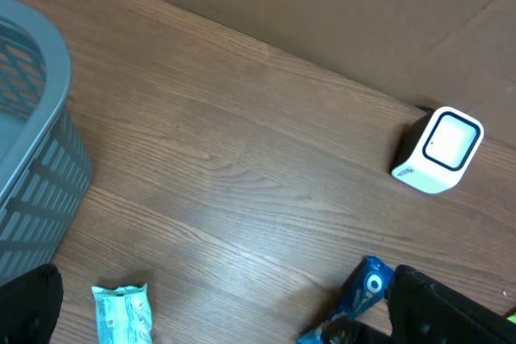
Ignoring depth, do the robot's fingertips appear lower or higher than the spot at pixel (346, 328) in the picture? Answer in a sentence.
The robot's fingertips are higher in the picture.
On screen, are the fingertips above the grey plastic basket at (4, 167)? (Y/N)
N.
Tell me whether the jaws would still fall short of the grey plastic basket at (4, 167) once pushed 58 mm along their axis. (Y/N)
Y
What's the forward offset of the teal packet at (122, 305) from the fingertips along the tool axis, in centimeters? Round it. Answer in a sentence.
The forward distance from the fingertips along the tool axis to the teal packet at (122, 305) is 22 cm.
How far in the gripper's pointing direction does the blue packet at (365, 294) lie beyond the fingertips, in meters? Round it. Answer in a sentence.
The blue packet at (365, 294) lies ahead of the gripper tips, along the gripper axis, by 0.24 m.
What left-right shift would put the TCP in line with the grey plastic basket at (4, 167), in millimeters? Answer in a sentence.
Compared with the fingertips, the grey plastic basket at (4, 167) sits off to the side by 152 mm to the left.
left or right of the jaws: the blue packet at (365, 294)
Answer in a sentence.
With respect to the fingers, the blue packet at (365, 294) is located on the right.
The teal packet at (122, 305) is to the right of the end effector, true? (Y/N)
N
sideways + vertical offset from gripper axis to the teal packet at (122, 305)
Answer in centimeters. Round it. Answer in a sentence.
In the gripper's frame, pointing the fingers straight at the teal packet at (122, 305) calls for a shift of 13 cm to the left and 27 cm down.
